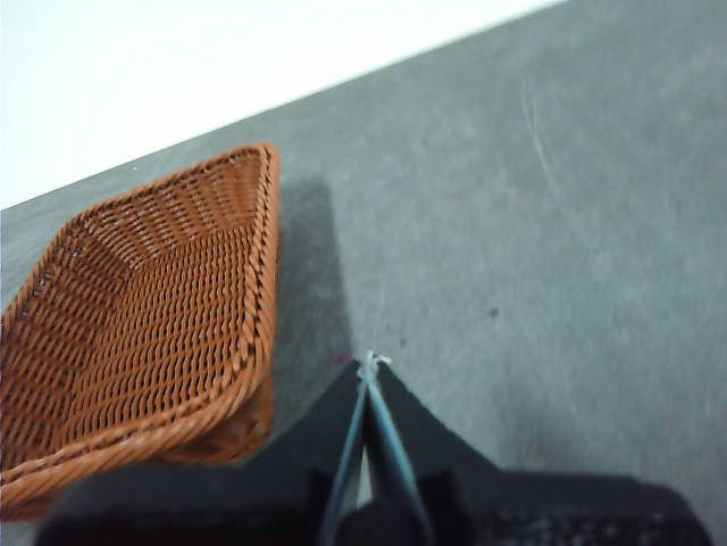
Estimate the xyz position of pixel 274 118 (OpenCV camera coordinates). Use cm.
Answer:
(-12.7, -19.7, 66.4)

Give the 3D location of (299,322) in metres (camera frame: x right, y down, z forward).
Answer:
(-0.047, 0.033, 0.331)

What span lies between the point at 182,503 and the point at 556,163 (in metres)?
0.371

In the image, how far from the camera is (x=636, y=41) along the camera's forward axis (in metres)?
0.481

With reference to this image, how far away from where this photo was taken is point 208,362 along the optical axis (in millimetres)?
313

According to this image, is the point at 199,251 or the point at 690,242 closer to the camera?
the point at 690,242

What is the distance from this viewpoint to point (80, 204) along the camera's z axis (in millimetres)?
655

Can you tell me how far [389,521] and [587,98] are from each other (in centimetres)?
43.9

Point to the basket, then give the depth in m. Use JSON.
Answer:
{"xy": [138, 330], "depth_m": 0.354}

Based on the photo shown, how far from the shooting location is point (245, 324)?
230 mm

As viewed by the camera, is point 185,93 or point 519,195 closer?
point 519,195

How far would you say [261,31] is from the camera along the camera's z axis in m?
0.651

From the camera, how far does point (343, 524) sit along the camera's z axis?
0.071 metres

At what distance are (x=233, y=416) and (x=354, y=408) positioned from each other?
115 millimetres

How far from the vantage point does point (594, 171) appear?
351 millimetres

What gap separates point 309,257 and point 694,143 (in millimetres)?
273

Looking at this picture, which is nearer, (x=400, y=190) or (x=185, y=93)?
(x=400, y=190)

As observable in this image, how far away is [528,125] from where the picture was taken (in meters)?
0.429
